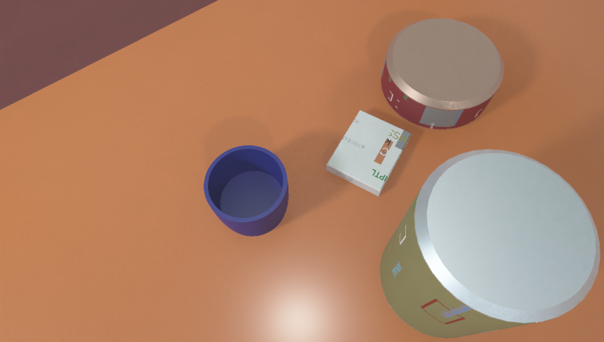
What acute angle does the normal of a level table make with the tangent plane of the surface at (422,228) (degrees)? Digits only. 45
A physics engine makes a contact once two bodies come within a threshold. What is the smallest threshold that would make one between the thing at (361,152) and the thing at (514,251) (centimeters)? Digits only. 2.8
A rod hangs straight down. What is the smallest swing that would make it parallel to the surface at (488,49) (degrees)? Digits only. 90
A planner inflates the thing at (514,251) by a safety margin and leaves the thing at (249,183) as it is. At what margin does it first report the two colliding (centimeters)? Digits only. 6.8
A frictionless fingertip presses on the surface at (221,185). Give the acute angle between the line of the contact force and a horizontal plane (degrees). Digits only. 6
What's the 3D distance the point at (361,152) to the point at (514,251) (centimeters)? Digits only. 14.6
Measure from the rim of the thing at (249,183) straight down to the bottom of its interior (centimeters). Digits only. 3.1
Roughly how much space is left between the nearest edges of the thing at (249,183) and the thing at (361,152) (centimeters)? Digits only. 3.3
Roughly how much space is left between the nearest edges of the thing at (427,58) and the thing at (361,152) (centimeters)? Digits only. 1.2
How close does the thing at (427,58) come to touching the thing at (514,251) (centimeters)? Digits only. 7.2
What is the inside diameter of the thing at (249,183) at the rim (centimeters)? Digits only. 4.7
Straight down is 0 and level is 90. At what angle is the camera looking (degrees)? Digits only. 25
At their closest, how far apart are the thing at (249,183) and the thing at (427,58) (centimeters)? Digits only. 10.3
